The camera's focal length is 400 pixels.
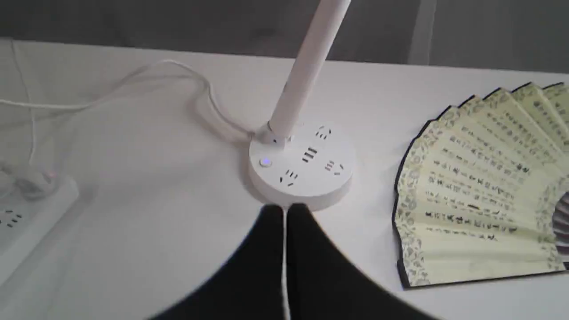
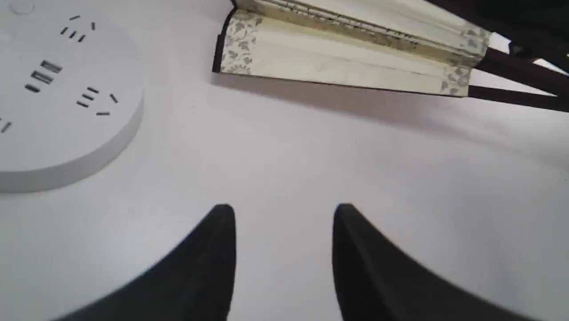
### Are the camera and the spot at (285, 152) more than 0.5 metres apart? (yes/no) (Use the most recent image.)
No

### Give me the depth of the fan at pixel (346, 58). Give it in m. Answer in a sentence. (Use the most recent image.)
The scene depth at the fan at pixel (346, 58) is 0.294 metres.

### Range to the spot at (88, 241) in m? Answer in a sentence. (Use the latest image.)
Along the camera's viewing axis, the spot at (88, 241) is 0.255 metres out.

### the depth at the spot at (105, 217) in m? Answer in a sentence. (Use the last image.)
Measured from the camera, the spot at (105, 217) is 0.265 metres away.

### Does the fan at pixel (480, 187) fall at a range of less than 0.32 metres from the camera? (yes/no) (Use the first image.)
No

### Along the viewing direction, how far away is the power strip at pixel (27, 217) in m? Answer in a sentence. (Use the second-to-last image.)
Seen from the camera, the power strip at pixel (27, 217) lies at a depth of 0.440 metres.

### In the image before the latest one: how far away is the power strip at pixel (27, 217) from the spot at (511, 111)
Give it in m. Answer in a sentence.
The distance from the spot at (511, 111) to the power strip at pixel (27, 217) is 0.692 metres.

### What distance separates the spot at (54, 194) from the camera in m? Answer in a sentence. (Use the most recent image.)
Relative to the camera, the spot at (54, 194) sits at a depth of 0.261 metres.

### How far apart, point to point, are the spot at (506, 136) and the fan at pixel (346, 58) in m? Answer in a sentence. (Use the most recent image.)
A string stretched from the spot at (506, 136) to the fan at pixel (346, 58) would measure 0.238 metres.

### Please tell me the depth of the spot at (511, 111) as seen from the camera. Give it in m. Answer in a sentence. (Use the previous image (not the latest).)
The distance between the lens and the spot at (511, 111) is 0.649 metres.

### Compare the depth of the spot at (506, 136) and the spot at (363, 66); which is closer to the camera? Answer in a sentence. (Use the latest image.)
When the spot at (506, 136) and the spot at (363, 66) are compared by distance to the camera, the closer is the spot at (363, 66).

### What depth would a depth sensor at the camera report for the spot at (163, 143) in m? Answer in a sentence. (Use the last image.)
In camera coordinates, the spot at (163, 143) has a depth of 0.302 metres.

